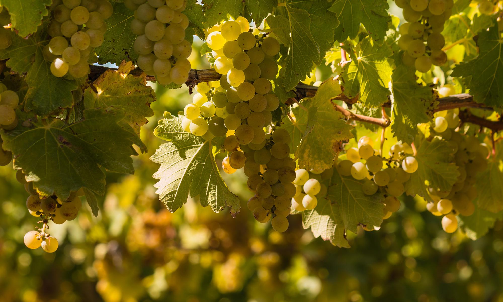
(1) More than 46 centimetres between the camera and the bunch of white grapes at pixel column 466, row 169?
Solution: yep
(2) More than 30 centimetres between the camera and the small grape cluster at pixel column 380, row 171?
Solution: yep
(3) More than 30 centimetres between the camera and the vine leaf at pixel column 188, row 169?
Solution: yep
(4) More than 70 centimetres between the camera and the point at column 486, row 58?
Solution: nope
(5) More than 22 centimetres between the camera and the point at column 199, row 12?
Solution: yep
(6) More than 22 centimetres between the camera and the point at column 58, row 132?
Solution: yep
